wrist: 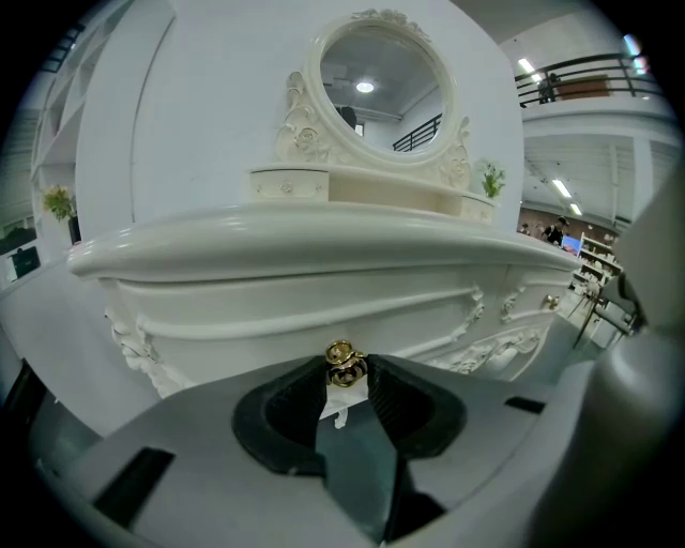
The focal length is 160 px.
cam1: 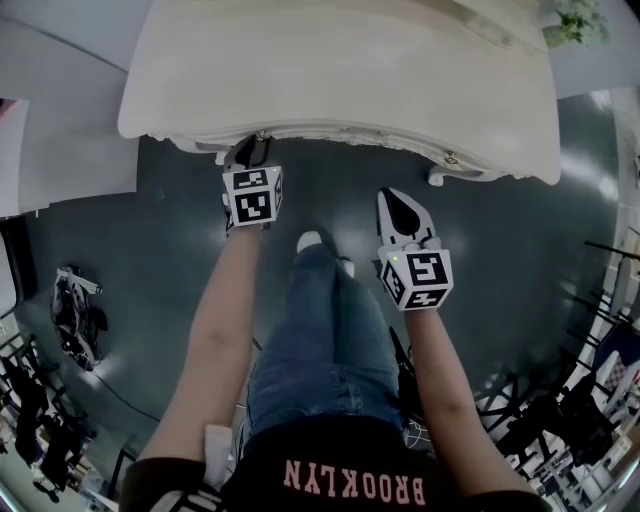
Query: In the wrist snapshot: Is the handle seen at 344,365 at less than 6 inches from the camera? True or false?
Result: True.
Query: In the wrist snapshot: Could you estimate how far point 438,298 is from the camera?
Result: 4.2 inches.
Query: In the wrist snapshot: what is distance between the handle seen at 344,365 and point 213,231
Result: 3.4 inches.
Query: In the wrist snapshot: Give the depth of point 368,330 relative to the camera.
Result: 3.9 inches.
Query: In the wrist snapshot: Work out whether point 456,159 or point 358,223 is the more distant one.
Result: Point 456,159.
